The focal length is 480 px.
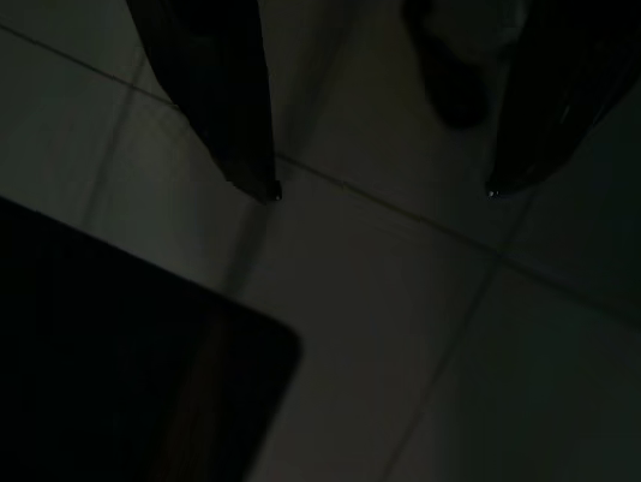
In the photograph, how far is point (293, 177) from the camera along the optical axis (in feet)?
2.29

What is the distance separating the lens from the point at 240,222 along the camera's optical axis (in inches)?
28.41

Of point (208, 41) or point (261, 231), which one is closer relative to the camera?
point (208, 41)

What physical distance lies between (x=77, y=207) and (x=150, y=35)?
774mm

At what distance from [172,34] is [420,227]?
2.099 ft

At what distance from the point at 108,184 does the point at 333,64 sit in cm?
38.4

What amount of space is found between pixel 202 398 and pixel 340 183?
33.9cm

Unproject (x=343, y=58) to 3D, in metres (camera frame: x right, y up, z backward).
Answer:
(0.032, 0.248, -0.651)

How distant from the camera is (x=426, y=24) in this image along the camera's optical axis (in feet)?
2.05

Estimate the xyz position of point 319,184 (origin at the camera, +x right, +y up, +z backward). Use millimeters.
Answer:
(0, 81, -693)

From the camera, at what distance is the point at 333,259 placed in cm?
71.2

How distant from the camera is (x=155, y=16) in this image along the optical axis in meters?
0.07

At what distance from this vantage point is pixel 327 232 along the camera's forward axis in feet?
2.32

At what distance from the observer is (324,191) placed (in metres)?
0.69

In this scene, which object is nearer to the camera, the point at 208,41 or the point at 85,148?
the point at 208,41

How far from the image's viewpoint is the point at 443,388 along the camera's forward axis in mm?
731

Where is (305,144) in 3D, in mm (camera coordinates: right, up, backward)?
(-21, 137, -685)

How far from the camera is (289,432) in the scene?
0.78 m

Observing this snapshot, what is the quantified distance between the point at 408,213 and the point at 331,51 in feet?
0.81

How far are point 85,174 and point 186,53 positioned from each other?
2.493 ft

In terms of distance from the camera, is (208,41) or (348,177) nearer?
(208,41)
